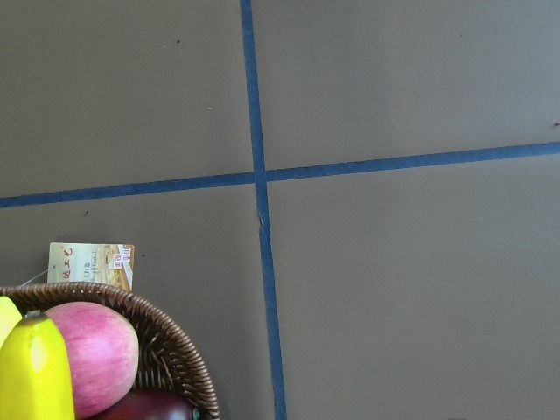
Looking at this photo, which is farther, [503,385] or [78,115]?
[78,115]

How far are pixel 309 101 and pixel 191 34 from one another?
0.405 ft

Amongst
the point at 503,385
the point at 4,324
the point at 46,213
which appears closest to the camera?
the point at 4,324

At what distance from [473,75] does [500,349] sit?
0.776 feet

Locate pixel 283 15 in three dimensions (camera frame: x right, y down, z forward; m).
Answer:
(0.003, -0.173, 0.363)

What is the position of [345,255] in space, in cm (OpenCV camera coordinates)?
(5.6, 4.1, 35.1)

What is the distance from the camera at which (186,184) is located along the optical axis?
36.1 cm

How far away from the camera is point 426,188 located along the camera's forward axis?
35.0cm

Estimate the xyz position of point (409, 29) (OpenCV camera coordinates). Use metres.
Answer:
(0.114, -0.158, 0.356)

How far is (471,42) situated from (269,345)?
0.318 metres

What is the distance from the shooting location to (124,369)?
0.291 meters

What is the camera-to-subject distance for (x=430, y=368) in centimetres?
34.5

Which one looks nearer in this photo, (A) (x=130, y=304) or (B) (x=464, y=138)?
(A) (x=130, y=304)

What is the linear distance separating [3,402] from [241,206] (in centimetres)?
21.1

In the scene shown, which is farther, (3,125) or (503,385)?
(3,125)

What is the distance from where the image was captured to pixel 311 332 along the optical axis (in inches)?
13.81

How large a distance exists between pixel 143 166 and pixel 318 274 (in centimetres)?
18.4

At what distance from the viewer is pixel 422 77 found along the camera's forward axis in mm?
354

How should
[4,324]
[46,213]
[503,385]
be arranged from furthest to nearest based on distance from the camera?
[46,213]
[503,385]
[4,324]

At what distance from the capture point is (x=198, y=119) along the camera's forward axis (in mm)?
363

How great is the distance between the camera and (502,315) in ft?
1.128

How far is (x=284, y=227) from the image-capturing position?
35.5cm
